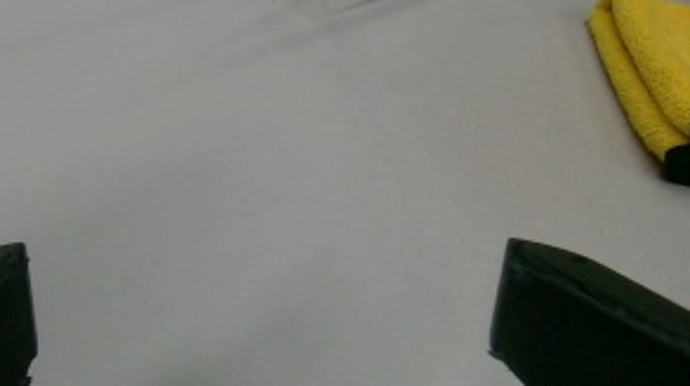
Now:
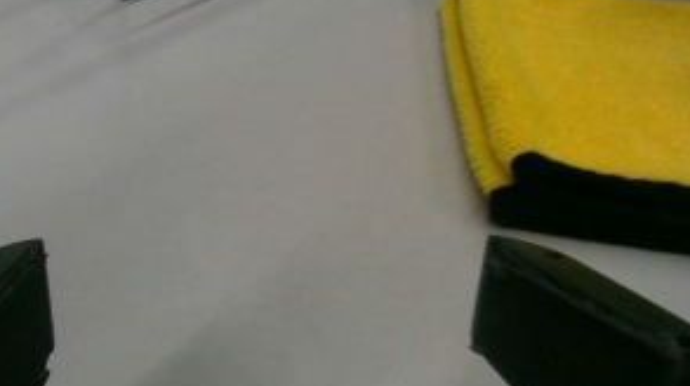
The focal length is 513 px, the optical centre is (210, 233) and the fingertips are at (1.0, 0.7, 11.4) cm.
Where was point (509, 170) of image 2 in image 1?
[687, 132]
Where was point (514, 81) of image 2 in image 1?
[681, 68]
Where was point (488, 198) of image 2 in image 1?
[662, 157]
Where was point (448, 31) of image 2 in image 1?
[603, 35]
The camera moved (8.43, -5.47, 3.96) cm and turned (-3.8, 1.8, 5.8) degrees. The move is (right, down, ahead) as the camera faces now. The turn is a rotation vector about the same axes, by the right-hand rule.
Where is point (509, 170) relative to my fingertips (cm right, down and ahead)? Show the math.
In image 1: (687, 132)
Lens distortion: small
With the camera's turn undone = (687, 132) rotated by (3.8, -1.8, -5.8) degrees = (652, 53)
Parallax in x = 652 - 509 = 143 px
Pixels from centre = 652 - 210 = 442 px
Depth = (focal length * move right - pixels from centre * move ahead) / parallax = (513 * 8.43 - 442 * 3.96) / 143 = (4324.59 - 1750.32) / 143 = 2574.27 / 143 = 18.0 cm
Right of the camera = (x - centre x) * depth / focal length = (509 - 210) * 18.0 / 513 = 10.5 cm
Down from the camera = (y - centre y) * depth / focal length = (170 - 233) * 18.0 / 513 = -2.2 cm
From the fingertips = (right, down, depth) - fingertips = (10.5, -2.2, 18.0) - (1.0, 0.7, 11.4) = (9.5, -2.9, 6.6) cm
Between the fingers? no
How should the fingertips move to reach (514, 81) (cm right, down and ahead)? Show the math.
In image 1: (681, 68)
Lens distortion: small
With the camera's turn undone = (681, 68) rotated by (3.8, -1.8, -5.8) degrees = (644, -12)
Parallax in x = 644 - 514 = 130 px
Pixels from centre = 644 - 210 = 434 px
Depth = (focal length * move right - pixels from centre * move ahead) / parallax = (513 * 8.43 - 434 * 3.96) / 130 = (4324.59 - 1718.64) / 130 = 2605.95 / 130 = 20.0 cm
Right of the camera ≈ 12.0 cm
Down from the camera ≈ -6.0 cm
From the fingertips = (right, down, depth) - fingertips = (12.0, -6.0, 20.0) - (1.0, 0.7, 11.4) = (11.0, -6.7, 8.6) cm
Between the fingers? no
